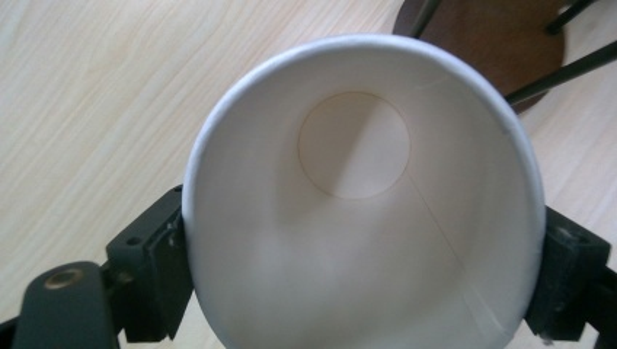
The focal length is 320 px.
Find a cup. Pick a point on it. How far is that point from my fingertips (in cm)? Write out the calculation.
Where the fingertips would meet: pixel (335, 195), depth ≈ 11.4 cm
Cup: pixel (357, 218), depth ≈ 15.0 cm
Forward = object depth - fingertip depth = 15.0 - 11.4 = 3.6 cm
Right of the fingertips ≈ 1.3 cm
Down from the fingertips ≈ 1.3 cm
Total distance = √(forward² + right² + down²) = √(3.6² + 1.3² + 1.3²) = 4.0 cm
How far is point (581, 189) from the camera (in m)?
0.20
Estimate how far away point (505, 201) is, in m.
0.07
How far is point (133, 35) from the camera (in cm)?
22.8
